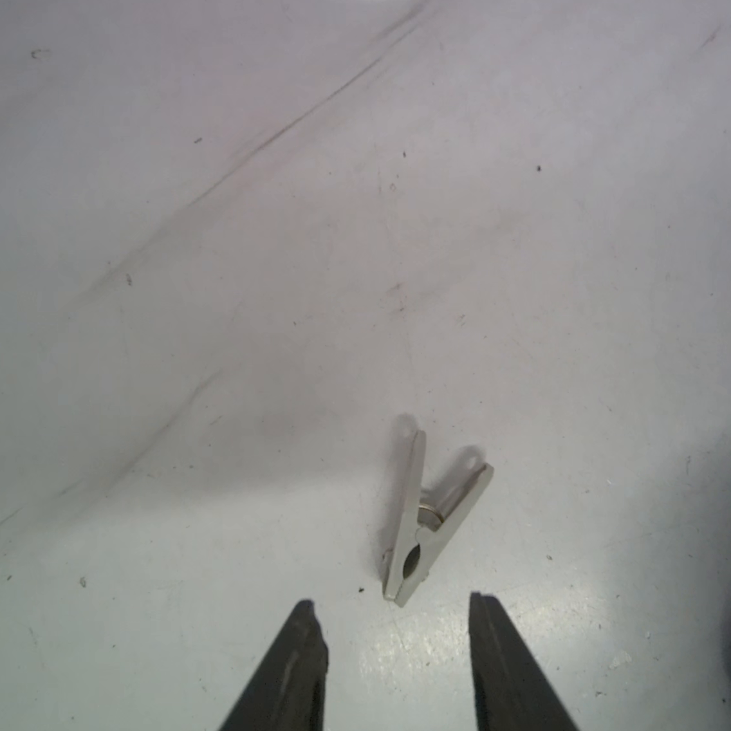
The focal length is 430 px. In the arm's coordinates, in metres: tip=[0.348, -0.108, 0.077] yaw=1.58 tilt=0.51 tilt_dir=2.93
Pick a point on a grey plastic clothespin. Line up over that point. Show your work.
Grey plastic clothespin: pixel (425, 536)
Going straight down, the gripper lands at: (360, 521)
Error right in the image ≈ 0.022 m
Error up in the image ≈ -0.004 m
Image right, in the arm's axes = (cos(yaw), sin(yaw)) = (cos(1.58), sin(1.58)) = (-0.009, 1.000)
Image up, in the arm's axes = (-sin(yaw), cos(yaw)) = (-1.000, -0.009)
Move = error right × image right + error up × image up = 0.022 × (-0.009, 1.000) + (-0.004) × (-1.000, -0.009) = (0.004, 0.022) m
Goal = tip + move = (0.348, -0.108) + (0.004, 0.022) = (0.352, -0.086) m
Length of the move = √(0.004² + 0.022²) = 0.022 m
Already lined up (within 0.02 m)? 0.022 ≥ 0.02, so no
